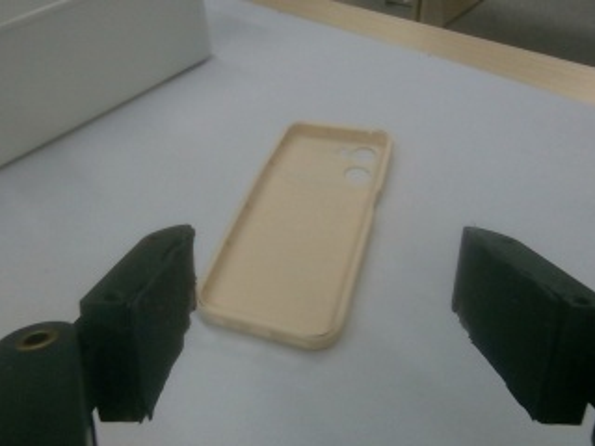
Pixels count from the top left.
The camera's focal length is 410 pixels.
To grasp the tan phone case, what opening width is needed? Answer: My estimate is 8.6 cm.
